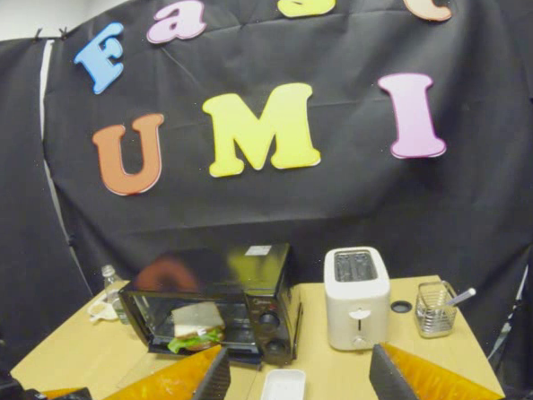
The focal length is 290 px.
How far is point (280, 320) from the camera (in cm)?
46.6
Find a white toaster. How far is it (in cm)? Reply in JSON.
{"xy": [358, 289], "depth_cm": 46.4}
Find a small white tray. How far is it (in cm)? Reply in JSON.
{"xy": [282, 396], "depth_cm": 42.8}
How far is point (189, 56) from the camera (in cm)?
73.8
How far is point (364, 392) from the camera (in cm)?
40.5
